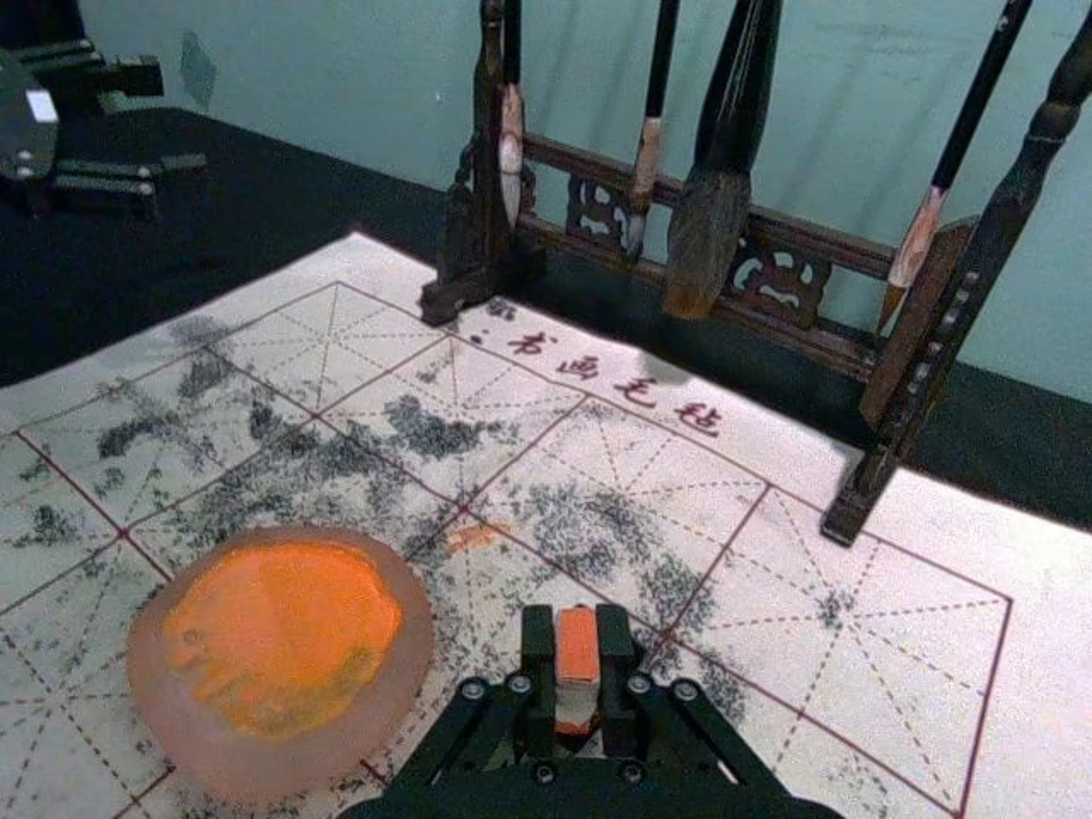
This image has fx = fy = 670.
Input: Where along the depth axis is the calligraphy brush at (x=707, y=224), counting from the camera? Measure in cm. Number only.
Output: 27.6
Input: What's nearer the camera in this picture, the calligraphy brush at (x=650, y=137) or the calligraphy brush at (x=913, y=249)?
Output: calligraphy brush at (x=913, y=249)
